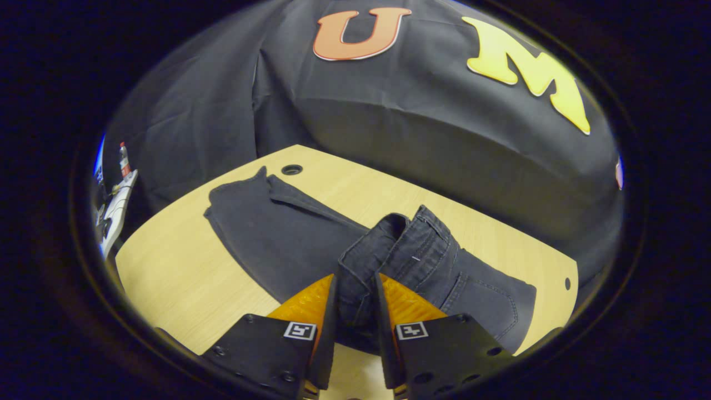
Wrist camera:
Prompt: How much more remote from the camera is the surface at x=414, y=163 than the surface at x=266, y=245? Reply in plain English.
Response: It's 18.6cm deeper.

Prompt: Give the 3D distance separating the surface at x=484, y=130 and the surface at x=243, y=255. Reply in plain English.
Response: 49.8cm

Prompt: What is the Euclidean distance between the surface at x=266, y=245 and the surface at x=414, y=163? Reply in plain English.
Response: Roughly 37.5cm in a straight line.

Prompt: From where this photo was taken, how far away is the surface at x=312, y=294? Reply in plain English.
Response: Maybe 10.6cm.

Prompt: At what distance from the camera does the surface at x=339, y=127 appear? Reply in plain English.
Response: About 43.8cm.

Prompt: in the picture how much farther away the surface at x=330, y=171 is than the surface at x=243, y=255
Reply in plain English.
Response: Around 23.7cm deeper.

Prompt: Guess how far the surface at x=484, y=130 is from the lens. Reply in plain English.
Response: I'd say 26.3cm.

Prompt: Work out how far the surface at x=312, y=294 is from the surface at x=330, y=171. Reply in plain English.
Response: I get 37.6cm.

